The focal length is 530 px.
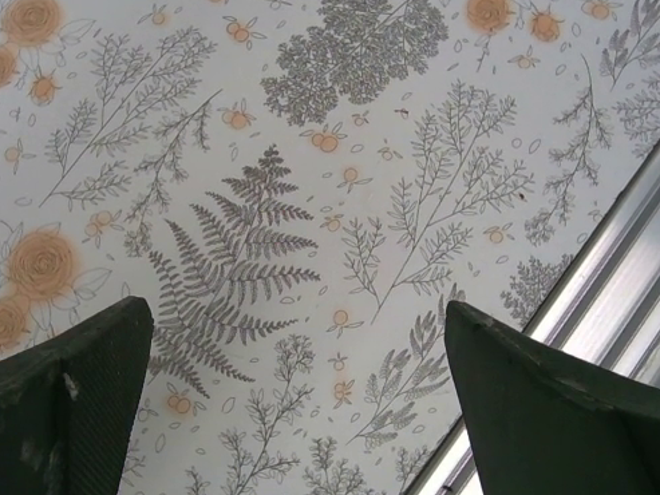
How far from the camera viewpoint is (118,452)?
0.119 m

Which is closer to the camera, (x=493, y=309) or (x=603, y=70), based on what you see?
(x=493, y=309)

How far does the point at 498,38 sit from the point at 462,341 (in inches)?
11.20

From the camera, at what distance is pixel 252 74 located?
0.341 metres

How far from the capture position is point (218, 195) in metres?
0.326

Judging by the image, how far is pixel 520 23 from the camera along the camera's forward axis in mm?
353

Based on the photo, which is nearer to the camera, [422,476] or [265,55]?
[422,476]

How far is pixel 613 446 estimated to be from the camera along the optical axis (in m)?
0.072

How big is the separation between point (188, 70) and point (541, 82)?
23.0cm

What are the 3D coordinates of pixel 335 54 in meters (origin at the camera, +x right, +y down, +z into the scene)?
(0.003, -0.128, 0.345)

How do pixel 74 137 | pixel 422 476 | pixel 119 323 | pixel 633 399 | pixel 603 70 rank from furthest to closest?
pixel 603 70 → pixel 74 137 → pixel 422 476 → pixel 119 323 → pixel 633 399

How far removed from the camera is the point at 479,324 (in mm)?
121

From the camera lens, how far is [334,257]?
0.322 m

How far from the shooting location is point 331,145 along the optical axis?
334 millimetres

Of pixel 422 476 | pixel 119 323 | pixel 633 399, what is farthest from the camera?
pixel 422 476

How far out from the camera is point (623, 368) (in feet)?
1.043

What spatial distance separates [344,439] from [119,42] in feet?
0.963

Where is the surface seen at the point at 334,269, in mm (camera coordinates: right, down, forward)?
(2, 13, 321)

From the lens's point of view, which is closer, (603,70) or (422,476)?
(422,476)

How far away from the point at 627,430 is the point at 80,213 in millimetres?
321

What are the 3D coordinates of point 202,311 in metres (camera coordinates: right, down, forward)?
(-0.077, 0.038, 0.313)

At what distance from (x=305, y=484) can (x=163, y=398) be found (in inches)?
3.79

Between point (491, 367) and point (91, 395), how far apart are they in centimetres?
8.3
